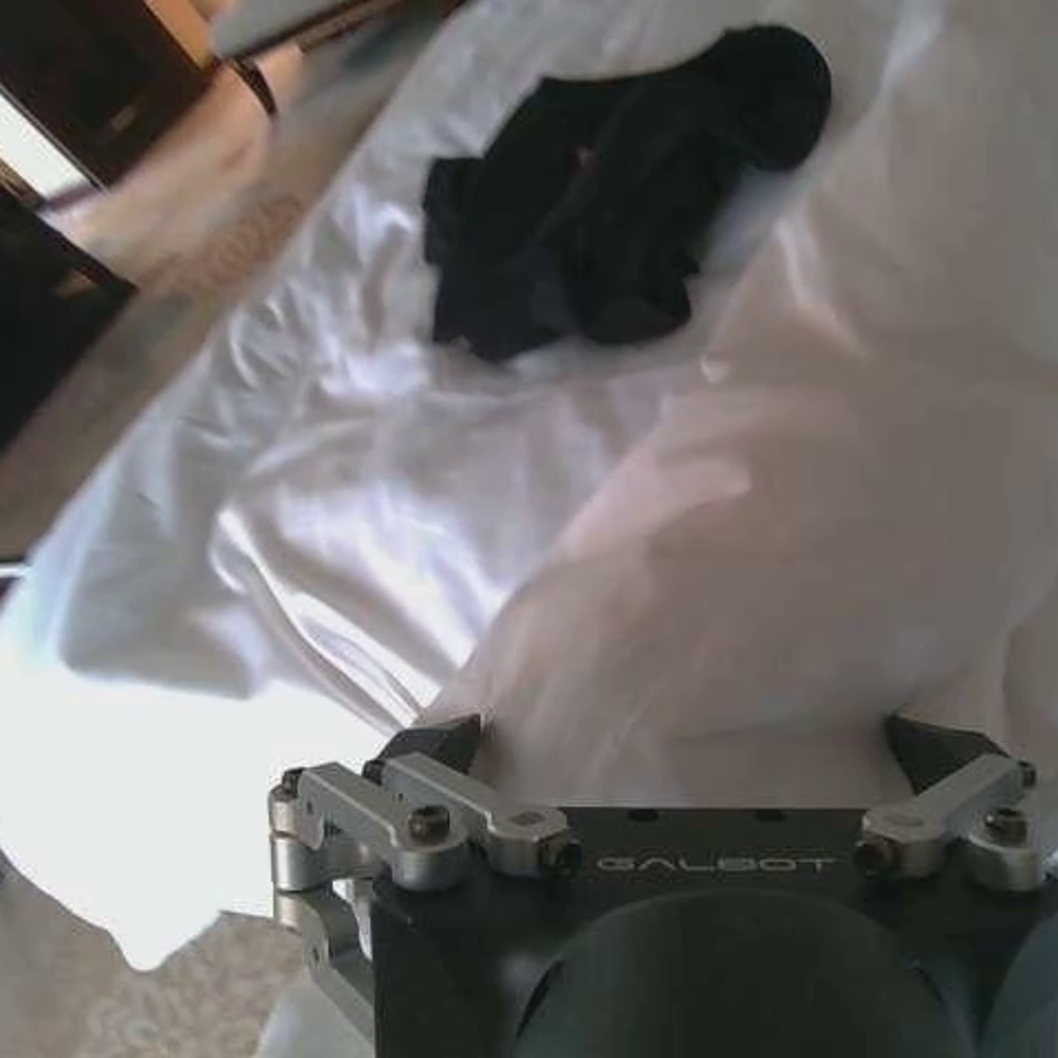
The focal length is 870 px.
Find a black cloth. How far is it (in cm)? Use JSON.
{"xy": [563, 232], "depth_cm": 51.2}
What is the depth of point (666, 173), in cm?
50.0
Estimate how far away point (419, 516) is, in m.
0.516
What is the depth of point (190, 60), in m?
4.419
